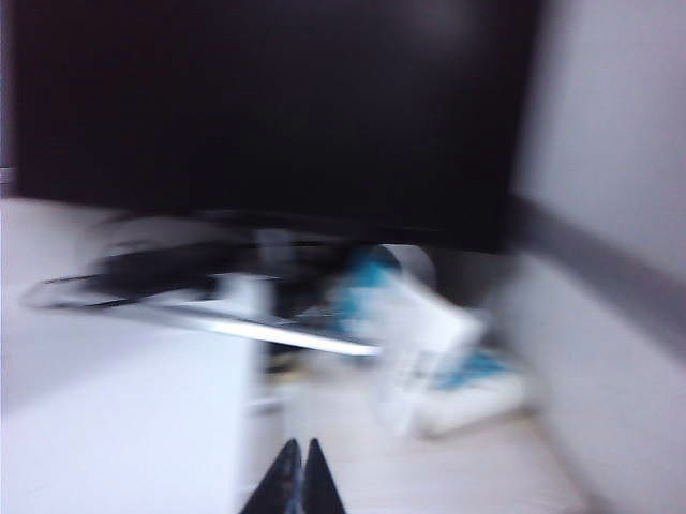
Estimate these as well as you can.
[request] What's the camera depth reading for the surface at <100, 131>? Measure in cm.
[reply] ~46.8 centimeters
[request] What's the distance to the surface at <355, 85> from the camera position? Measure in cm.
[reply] ~39.9 centimeters
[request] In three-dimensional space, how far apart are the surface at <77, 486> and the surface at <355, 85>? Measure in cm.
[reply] ~33.4 centimeters
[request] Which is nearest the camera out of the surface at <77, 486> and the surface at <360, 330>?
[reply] the surface at <77, 486>
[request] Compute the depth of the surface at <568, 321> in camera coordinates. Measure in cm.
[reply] ~37.4 centimeters
